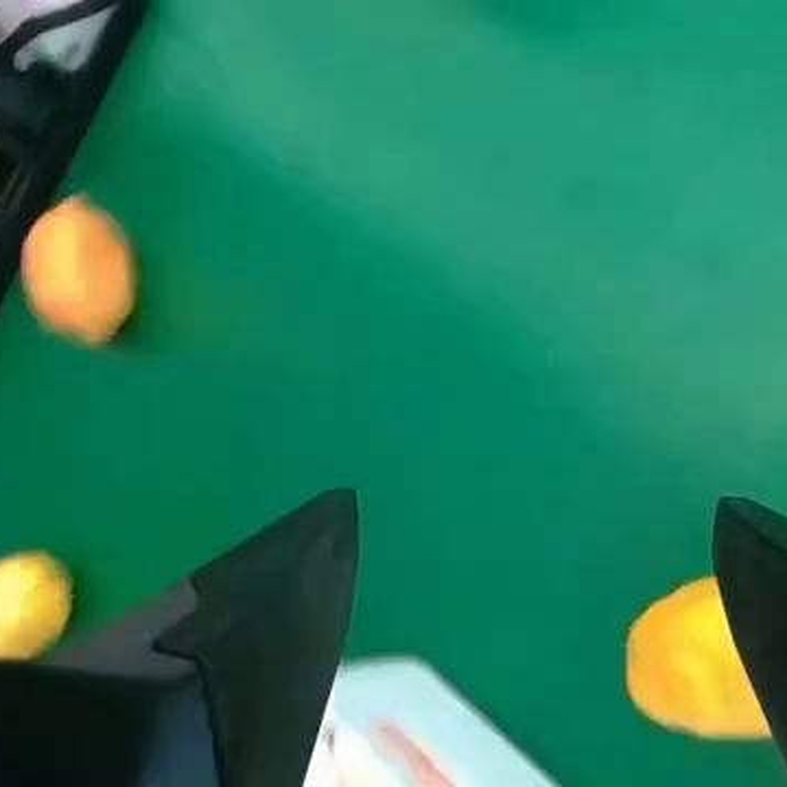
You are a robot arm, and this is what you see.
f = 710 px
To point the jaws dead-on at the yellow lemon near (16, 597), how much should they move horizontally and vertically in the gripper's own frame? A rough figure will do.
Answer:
left by 10 inches, down by 7 inches
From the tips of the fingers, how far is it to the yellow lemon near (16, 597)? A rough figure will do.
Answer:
14 inches
